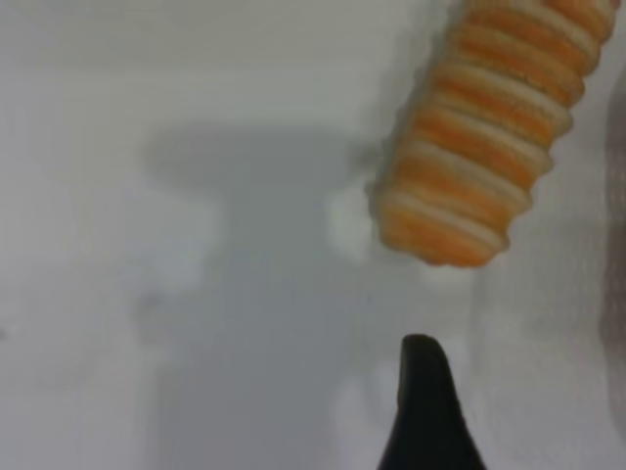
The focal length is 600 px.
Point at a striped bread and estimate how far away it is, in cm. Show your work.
Pixel: (472, 147)
Edges: (427, 89), (550, 146)
Span in pixels = sqrt((550 - 427)**2 + (146 - 89)**2) = 136 px
Real span ~ 4.9 cm
Distance = focal length * real span / span in pixels = 600 * 4.9 / 136 = 21.6 cm
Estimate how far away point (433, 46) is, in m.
0.255
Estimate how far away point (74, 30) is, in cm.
24.6
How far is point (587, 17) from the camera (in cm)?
20.8
